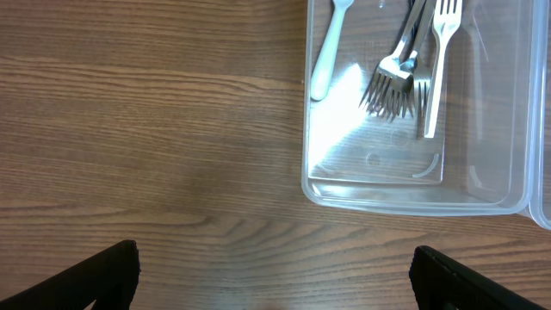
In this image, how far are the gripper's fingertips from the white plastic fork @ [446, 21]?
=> 34.1 cm
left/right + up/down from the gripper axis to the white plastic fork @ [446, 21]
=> 19.0 cm right, 7.1 cm up
